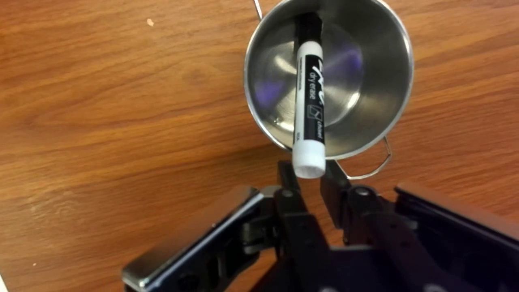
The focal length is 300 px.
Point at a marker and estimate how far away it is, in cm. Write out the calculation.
Pixel: (310, 101)
Endpoints: (295, 95), (323, 95)
Size in pixels = 323 - 295 = 28 px
Real size ≈ 1.6 cm
Depth = focal length * real size / size in pixels = 300 * 1.6 / 28 = 17.1 cm
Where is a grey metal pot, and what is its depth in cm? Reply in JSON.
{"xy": [391, 52], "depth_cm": 17.5}
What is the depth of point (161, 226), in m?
0.26
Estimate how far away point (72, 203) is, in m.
0.26
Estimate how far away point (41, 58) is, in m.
0.23
